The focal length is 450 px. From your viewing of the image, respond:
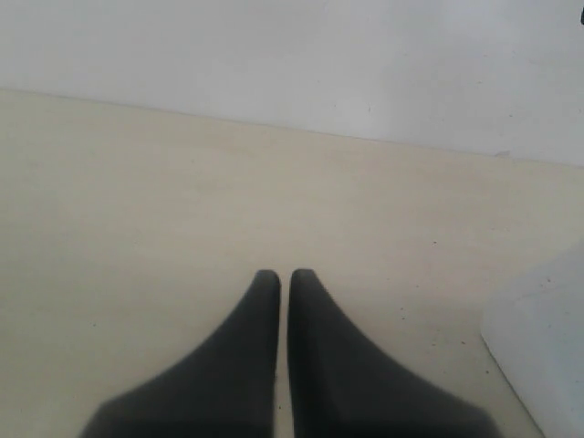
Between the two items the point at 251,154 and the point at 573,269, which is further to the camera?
the point at 251,154

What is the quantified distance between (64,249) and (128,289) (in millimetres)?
77

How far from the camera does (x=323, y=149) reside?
2.040 feet

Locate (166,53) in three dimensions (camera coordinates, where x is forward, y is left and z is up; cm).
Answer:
(60.4, 16.5, 19.4)

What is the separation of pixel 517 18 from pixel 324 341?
2.092 ft

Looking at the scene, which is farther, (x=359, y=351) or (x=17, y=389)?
(x=17, y=389)

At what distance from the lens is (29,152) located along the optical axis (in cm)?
51.2

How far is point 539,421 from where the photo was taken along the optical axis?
0.30m

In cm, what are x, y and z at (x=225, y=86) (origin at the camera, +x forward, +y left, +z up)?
(63.0, 9.0, 15.7)

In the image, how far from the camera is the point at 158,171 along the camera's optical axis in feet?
1.69

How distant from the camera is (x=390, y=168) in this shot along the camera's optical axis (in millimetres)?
600

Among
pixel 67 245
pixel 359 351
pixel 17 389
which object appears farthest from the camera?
pixel 67 245

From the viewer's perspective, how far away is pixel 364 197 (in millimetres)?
528

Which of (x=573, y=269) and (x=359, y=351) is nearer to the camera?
(x=359, y=351)

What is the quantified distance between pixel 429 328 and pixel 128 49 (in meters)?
0.51

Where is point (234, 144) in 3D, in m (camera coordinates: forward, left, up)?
(0.599, 0.075, 0.072)

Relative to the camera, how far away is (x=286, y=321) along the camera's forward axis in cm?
11.0

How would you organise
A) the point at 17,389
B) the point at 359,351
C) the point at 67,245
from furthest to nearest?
the point at 67,245 → the point at 17,389 → the point at 359,351

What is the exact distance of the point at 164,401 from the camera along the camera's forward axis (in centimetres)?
5.6

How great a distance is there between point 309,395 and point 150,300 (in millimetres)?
309

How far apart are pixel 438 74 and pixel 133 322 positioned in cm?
50.5

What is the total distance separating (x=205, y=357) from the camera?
7.3 centimetres

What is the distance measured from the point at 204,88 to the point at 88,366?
0.42 metres
